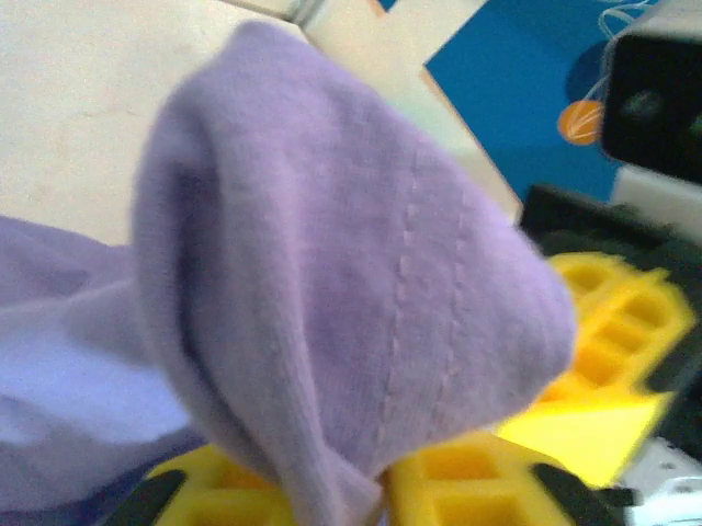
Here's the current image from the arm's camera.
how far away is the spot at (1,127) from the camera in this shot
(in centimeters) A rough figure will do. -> 33cm
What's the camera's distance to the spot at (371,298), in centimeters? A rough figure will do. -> 6cm
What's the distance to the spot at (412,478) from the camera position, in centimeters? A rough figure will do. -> 6cm
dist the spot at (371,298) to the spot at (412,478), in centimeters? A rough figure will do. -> 3cm
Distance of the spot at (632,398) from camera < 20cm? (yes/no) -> yes
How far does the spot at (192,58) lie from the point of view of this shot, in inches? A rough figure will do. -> 21in
